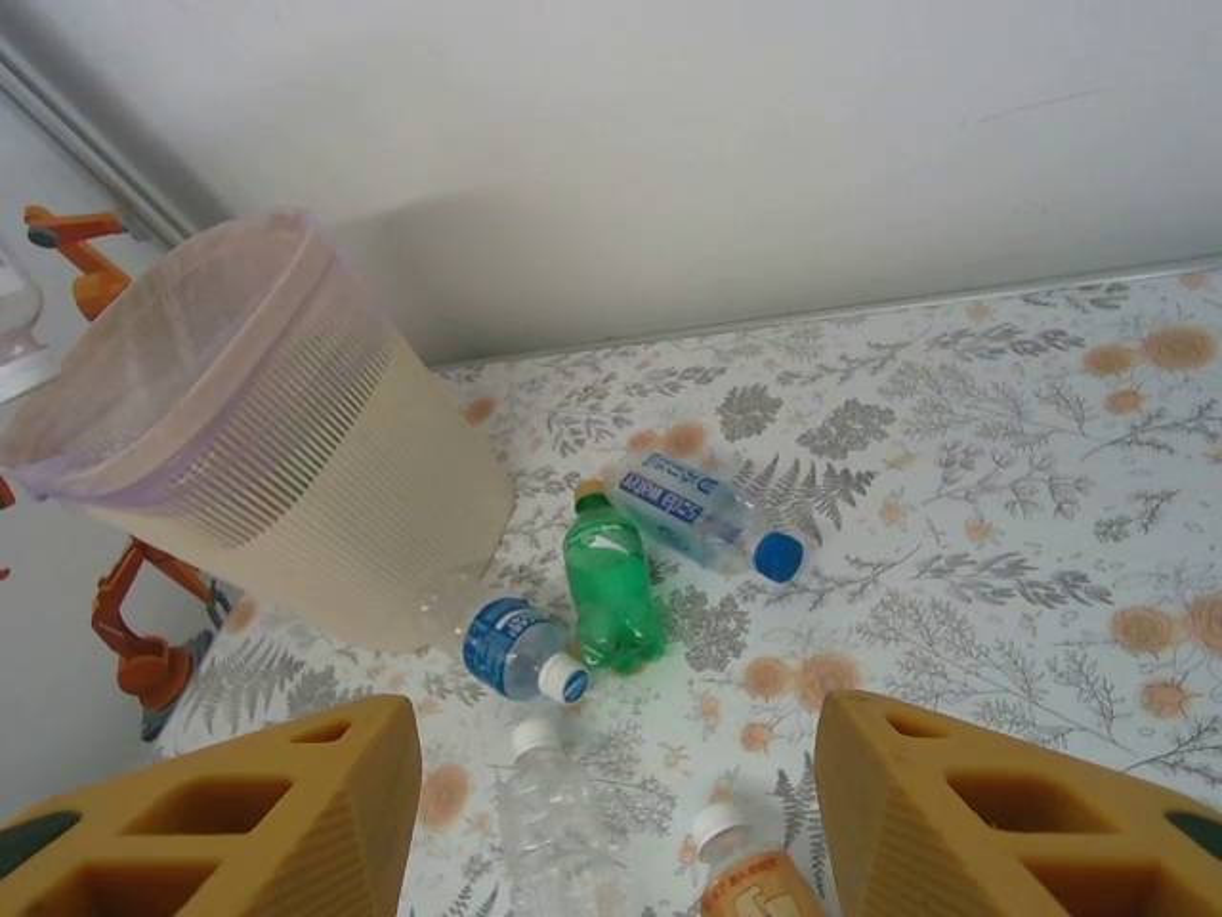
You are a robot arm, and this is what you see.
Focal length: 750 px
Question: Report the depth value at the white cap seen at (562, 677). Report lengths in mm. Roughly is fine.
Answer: Approx. 513 mm.

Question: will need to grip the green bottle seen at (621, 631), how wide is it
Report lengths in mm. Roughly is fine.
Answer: Approx. 61 mm.

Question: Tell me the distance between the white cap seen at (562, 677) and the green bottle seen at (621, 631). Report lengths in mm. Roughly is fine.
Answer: Approx. 52 mm.

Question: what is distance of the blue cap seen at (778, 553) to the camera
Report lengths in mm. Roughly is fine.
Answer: Approx. 504 mm.

